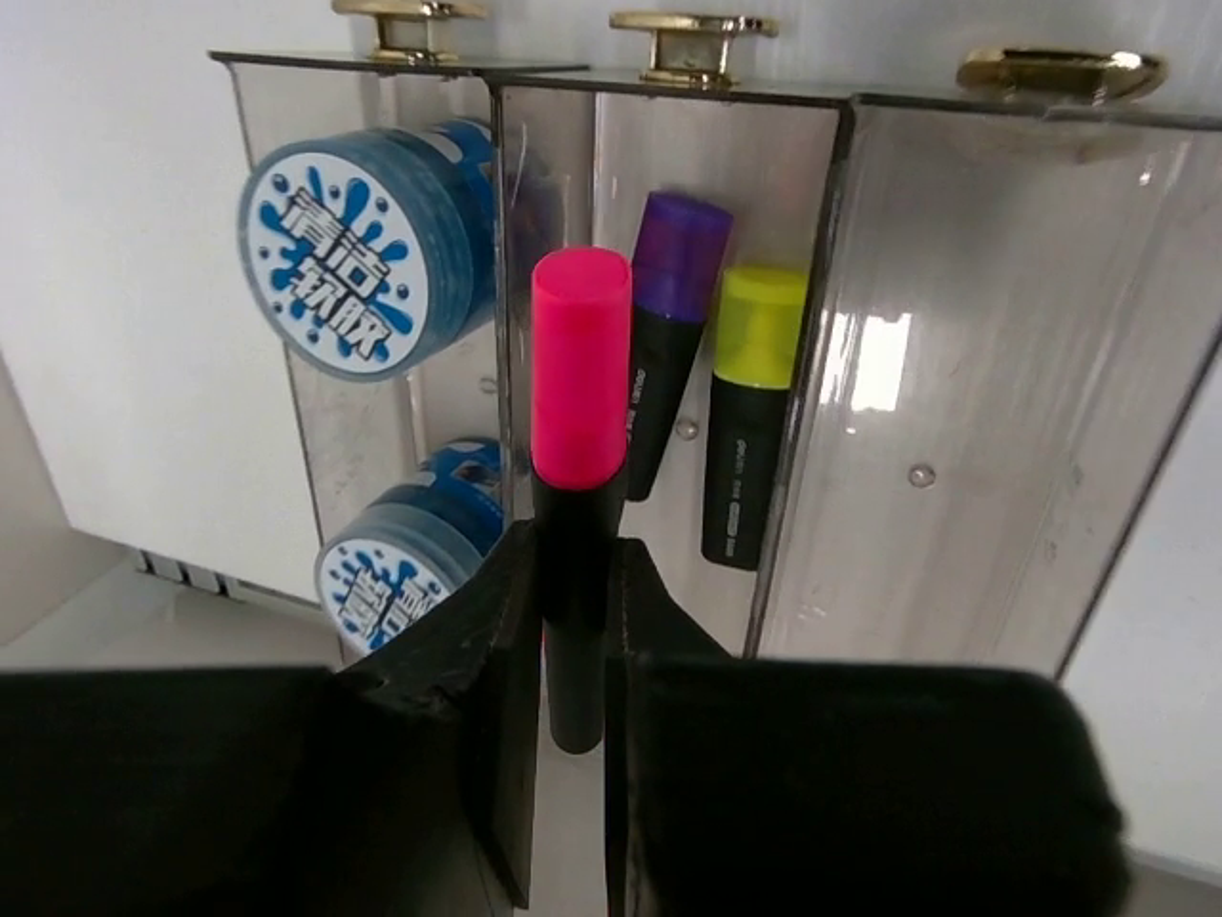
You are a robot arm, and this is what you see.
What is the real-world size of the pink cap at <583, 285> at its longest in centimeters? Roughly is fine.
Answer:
4 cm or so.
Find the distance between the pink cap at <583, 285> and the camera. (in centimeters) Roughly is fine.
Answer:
I'd say 11 cm.
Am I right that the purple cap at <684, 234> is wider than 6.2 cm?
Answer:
No
